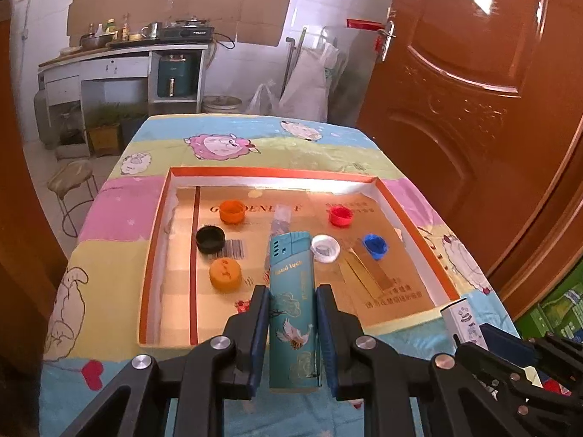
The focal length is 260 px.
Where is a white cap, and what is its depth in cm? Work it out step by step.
Position in the image: (326, 249)
Opposite edges: (325, 234), (325, 263)
Span in the image = 263 - 234 = 29 px
True span ~ 3.1 cm
Depth = focal length * true span / span in the image = 260 * 3.1 / 29 = 27.8 cm
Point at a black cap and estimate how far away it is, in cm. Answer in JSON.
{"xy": [210, 239], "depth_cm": 25.3}
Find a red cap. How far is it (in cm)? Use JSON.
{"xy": [340, 214], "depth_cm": 32.9}
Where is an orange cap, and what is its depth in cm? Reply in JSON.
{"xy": [224, 270], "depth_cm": 22.6}
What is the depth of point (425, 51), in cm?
64.4
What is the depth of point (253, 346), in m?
0.080
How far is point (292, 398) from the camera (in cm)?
16.7
